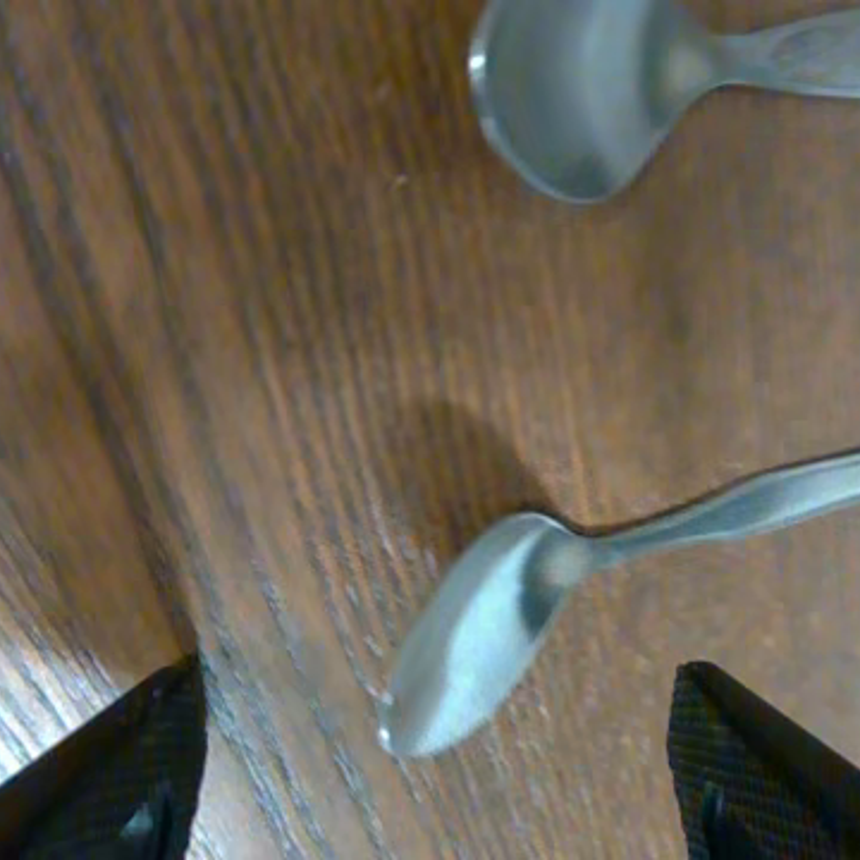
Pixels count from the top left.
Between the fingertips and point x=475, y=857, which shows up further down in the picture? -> point x=475, y=857
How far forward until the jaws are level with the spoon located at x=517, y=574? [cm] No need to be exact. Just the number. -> 2
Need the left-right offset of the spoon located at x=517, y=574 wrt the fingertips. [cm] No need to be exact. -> right: 1
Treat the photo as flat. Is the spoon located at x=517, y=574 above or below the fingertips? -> above
